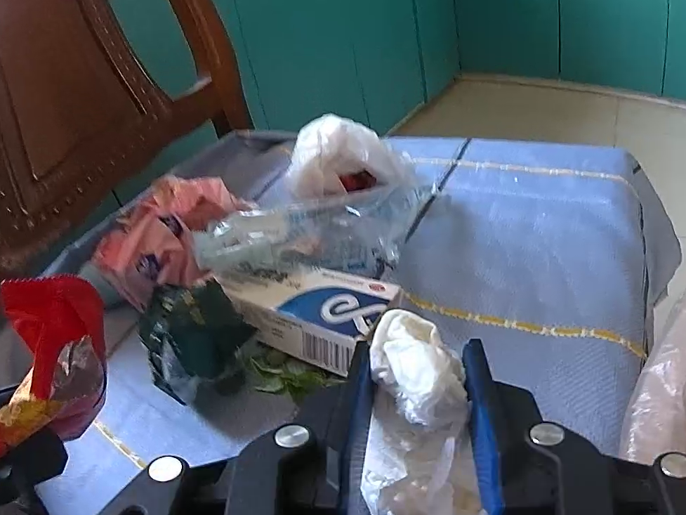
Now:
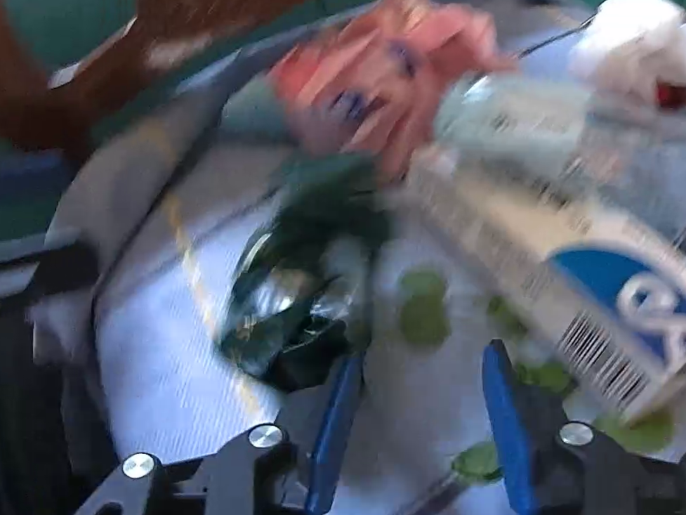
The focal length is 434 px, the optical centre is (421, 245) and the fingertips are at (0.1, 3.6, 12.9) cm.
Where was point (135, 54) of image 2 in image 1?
out of view
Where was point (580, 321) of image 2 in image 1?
[305, 336]
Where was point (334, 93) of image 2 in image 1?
[137, 260]
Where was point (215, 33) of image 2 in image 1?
[50, 237]
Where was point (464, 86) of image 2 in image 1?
[212, 228]
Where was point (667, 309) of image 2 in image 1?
[354, 307]
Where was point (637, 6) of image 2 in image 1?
[316, 130]
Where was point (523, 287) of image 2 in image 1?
[273, 332]
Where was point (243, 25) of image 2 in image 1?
[68, 227]
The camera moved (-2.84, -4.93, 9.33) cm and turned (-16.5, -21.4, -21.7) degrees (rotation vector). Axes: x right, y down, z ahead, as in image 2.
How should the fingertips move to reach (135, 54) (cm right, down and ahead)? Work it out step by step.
Same point in image 1: out of view, so can't triangulate
Depth ≈ 18.5 cm
Right of the camera ≈ -16.0 cm
Down from the camera ≈ -10.7 cm
From the fingertips = (right, down, depth) − fingertips = (-16.0, -10.7, 18.5) − (0.1, 3.6, 12.9) = (-16.1, -14.3, 5.6) cm
Between the fingers? no
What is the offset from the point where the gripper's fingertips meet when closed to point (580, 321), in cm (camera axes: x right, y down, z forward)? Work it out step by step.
Same point in image 1: (305, 336)
Lens distortion: small
With the camera's turn undone = (305, 336) rotated by (16.5, 21.4, 21.7) degrees = (467, 193)
Disparity in y = 193 − 321 = -128 px
Pixels from centre = 193 − 245 = -52 px
Depth = (focal length × move down − pixels from centre × move ahead) ÷ disparity = (434 × (-4.93) − (-52) × 9.33) ÷ (-128) = (-2139.62 − (-485.16)) ÷ (-128) = -1654.46 ÷ (-128) = 12.9 cm
Right of the camera ≈ 5.1 cm
Down from the camera ≈ 2.4 cm
From the fingertips = (right, down, depth) − fingertips = (5.1, 2.4, 12.9) − (0.1, 3.6, 12.9) = (5.0, -1.2, 0.0) cm
Between the fingers? maybe
